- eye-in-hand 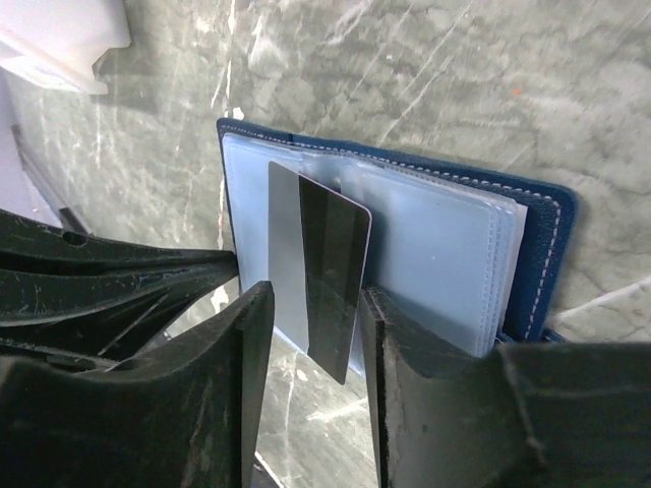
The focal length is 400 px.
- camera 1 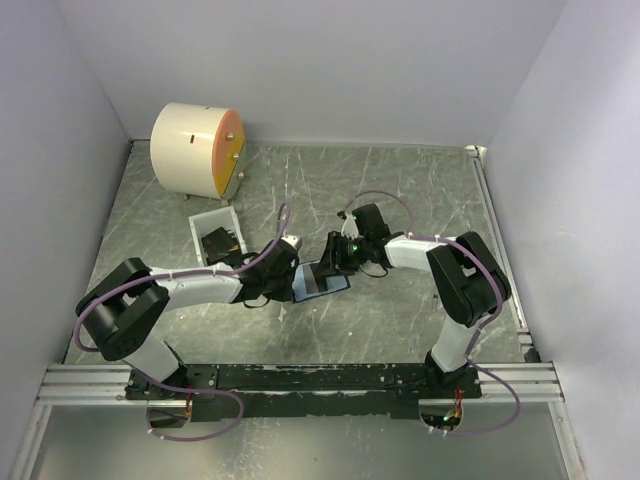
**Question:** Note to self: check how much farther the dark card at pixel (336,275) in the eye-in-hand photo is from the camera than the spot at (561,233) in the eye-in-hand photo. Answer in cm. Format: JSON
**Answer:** {"answer_cm": 4.9}

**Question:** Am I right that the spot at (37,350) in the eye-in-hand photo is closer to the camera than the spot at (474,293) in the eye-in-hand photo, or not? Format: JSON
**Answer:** {"answer": false}

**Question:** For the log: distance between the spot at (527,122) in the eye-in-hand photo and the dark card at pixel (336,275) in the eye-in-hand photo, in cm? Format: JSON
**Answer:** {"answer_cm": 8.1}

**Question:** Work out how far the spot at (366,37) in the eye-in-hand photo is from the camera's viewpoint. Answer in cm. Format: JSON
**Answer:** {"answer_cm": 12.5}

